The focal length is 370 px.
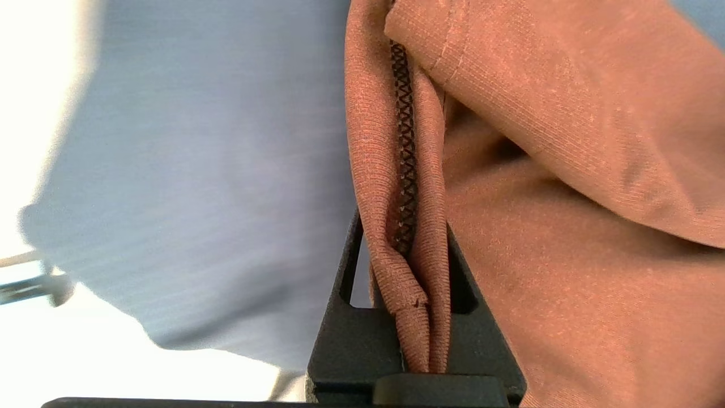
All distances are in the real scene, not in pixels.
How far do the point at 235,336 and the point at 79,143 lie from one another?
0.131 m

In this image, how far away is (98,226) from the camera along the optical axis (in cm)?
20.1

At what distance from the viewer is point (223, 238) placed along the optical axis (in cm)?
19.4

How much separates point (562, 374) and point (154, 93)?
10.16 inches

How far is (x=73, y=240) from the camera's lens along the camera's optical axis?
202 millimetres

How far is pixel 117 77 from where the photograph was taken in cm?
18.4

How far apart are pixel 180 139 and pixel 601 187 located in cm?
20.6

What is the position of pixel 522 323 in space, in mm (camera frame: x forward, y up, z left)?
(199, -61, -86)

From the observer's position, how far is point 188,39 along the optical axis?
0.595 feet

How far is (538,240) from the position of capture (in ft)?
0.656

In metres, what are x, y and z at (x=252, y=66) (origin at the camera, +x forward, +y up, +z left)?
(0.181, 0.070, 0.054)

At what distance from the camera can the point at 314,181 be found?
18.8 cm

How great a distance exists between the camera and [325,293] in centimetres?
19.1

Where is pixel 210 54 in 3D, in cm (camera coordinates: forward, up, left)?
(18.2, 7.7, 7.5)

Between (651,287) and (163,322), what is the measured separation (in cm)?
28.2

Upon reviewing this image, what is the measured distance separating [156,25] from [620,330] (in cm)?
29.3

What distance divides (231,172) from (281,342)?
0.096 metres

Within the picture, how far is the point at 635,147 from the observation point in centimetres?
17.2
